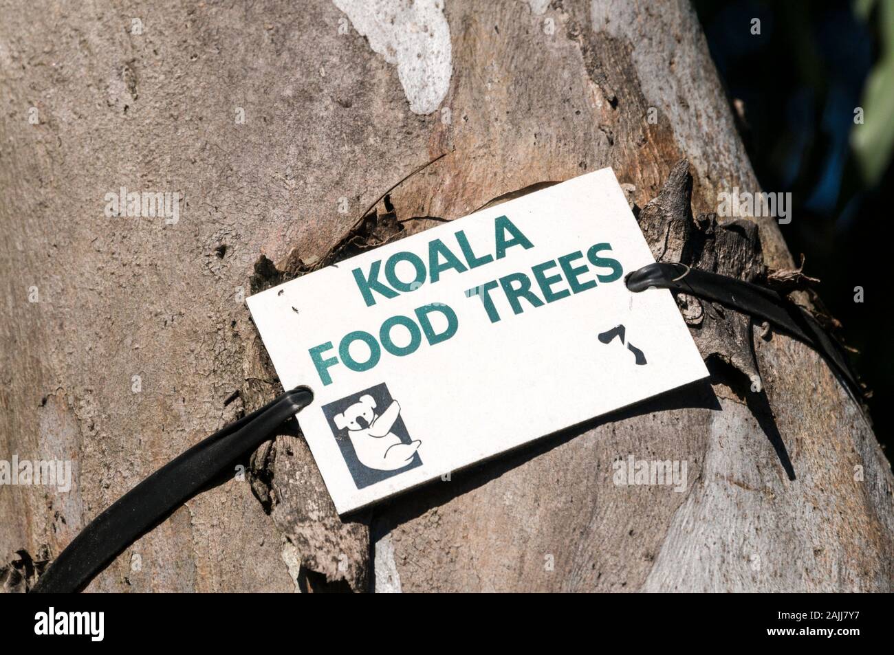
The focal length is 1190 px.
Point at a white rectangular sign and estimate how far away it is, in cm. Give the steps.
Pixel: (473, 339)
Opposite edges: (283, 386), (670, 293)
Size in pixels = sqrt((670 - 283)^2 + (386 - 293)^2) = 398 px
Physical size: about 13.5 cm
Distance = focal length * physical size / size in pixels = 1190 * 13.5 / 398 = 40.4 cm
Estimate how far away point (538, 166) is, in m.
0.426
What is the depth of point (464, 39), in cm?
43.3
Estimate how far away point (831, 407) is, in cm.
43.4
